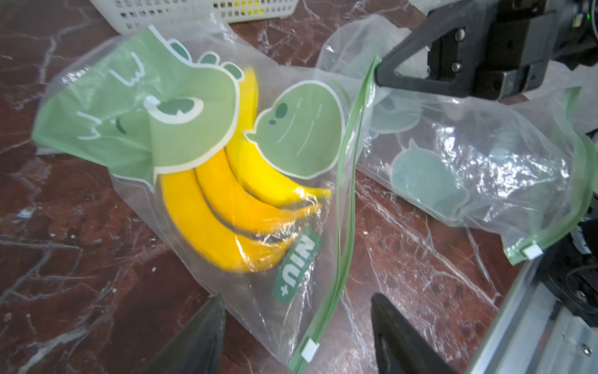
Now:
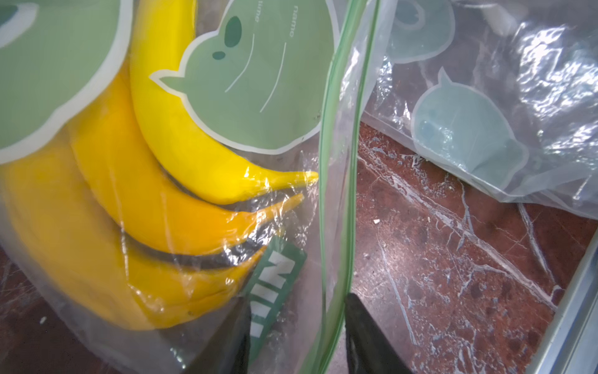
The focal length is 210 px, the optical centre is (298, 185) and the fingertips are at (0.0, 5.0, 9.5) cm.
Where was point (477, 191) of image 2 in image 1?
[436, 220]
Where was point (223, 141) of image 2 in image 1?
[277, 169]
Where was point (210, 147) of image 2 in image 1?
[270, 171]
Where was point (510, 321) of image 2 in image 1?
[461, 313]
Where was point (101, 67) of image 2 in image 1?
[228, 129]
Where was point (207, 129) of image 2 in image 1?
[269, 162]
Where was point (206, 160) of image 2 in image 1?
[269, 178]
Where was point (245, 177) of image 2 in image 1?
[290, 188]
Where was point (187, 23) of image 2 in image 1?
[255, 104]
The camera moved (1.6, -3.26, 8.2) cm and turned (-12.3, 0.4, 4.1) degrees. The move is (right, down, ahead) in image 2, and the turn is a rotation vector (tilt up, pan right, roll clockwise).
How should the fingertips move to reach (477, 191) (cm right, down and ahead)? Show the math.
Same point in image 1: (436, 220)
Lens distortion: small
Corrected for the turn = (436, 220) rotated by (12.3, -0.4, -4.1) degrees = (433, 165)
Disparity in x = 433 - 477 = -44 px
Pixels from centre = 433 - 298 = 135 px
Depth = (focal length × move right - pixels from centre × move ahead) / disparity = (210 × 1.6 - 135 × 8.2) / (-44) = (336 - 1107) / (-44) = -771 / (-44) = 17.5 cm
Right of the camera = (x - centre x) × depth / focal length = (477 - 298) × 17.5 / 210 = 14.9 cm
Down from the camera = (y - centre y) × depth / focal length = (191 - 185) × 17.5 / 210 = 0.5 cm
Offset = (right, down, depth) - fingertips = (14.9, 0.5, 17.5) - (0.0, 5.0, 9.5) = (14.9, -4.5, 8.0) cm
If I closed now, would that point be between the fingertips? no
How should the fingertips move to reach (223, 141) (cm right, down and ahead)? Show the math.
Same point in image 1: (277, 169)
Lens distortion: small
Corrected for the turn = (277, 169) rotated by (12.3, -0.4, -4.1) degrees = (272, 124)
Disparity in x = 272 - 223 = 49 px
Pixels from centre = 272 - 298 = -26 px
Depth = (focal length × move right - pixels from centre × move ahead) / disparity = (210 × 1.6 - (-26) × 8.2) / 49 = (336 - (-213.2)) / 49 = 549.2 / 49 = 11.2 cm
Right of the camera = (x - centre x) × depth / focal length = (223 - 298) × 11.2 / 210 = -4.0 cm
Down from the camera = (y - centre y) × depth / focal length = (141 - 185) × 11.2 / 210 = -2.3 cm
Offset = (right, down, depth) - fingertips = (-4.0, -2.3, 11.2) - (0.0, 5.0, 9.5) = (-4.0, -7.3, 1.7) cm
If I closed now, would that point be between the fingertips? no
